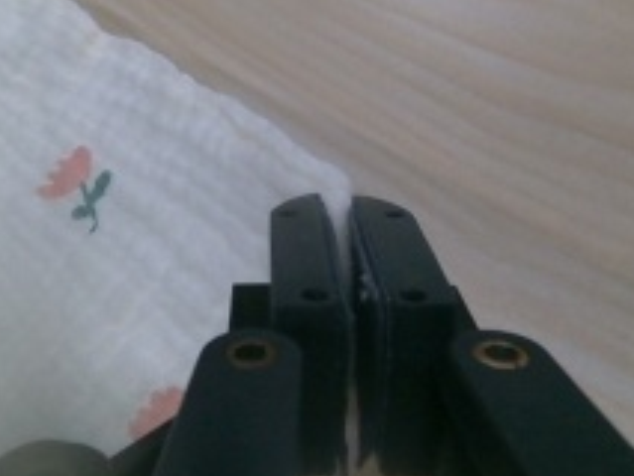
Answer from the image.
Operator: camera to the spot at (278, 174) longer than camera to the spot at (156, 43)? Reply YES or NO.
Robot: NO
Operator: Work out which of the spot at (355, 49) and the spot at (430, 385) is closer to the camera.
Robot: the spot at (430, 385)
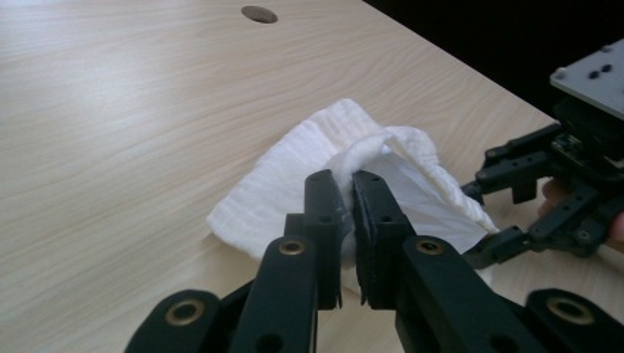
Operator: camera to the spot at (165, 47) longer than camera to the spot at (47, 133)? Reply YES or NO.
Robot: YES
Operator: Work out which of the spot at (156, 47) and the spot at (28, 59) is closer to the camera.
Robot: the spot at (28, 59)
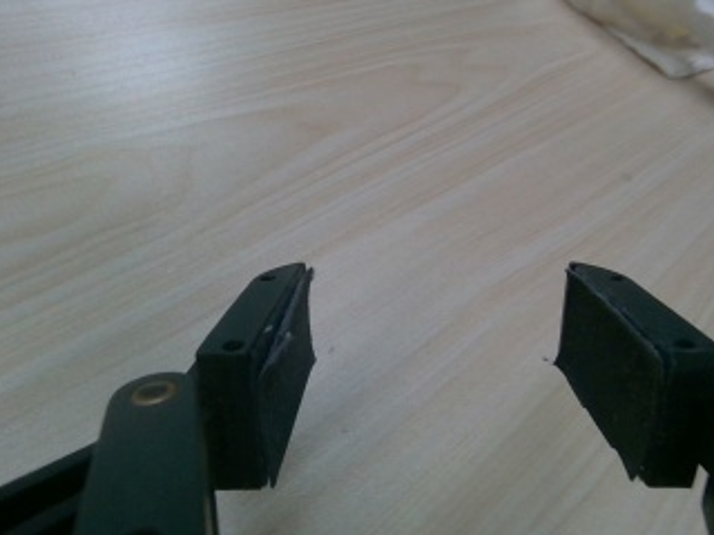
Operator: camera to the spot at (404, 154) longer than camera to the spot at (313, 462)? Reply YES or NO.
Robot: YES
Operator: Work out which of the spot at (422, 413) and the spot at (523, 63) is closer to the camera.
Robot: the spot at (422, 413)
